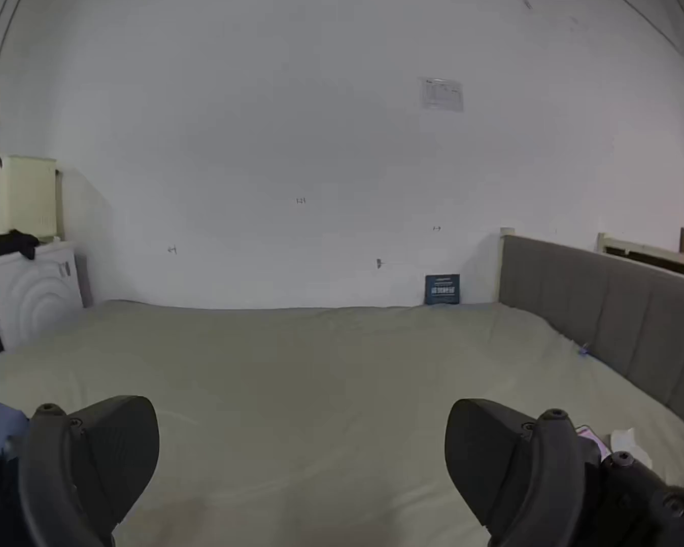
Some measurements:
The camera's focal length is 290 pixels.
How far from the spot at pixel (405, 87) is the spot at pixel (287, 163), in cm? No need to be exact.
66
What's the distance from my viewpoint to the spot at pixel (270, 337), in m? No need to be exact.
0.91
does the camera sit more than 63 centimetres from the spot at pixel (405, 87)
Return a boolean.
true
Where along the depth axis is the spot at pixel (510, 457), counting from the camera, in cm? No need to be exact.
6
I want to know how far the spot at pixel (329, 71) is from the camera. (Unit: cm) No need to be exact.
110
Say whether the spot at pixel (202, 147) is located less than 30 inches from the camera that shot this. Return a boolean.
false
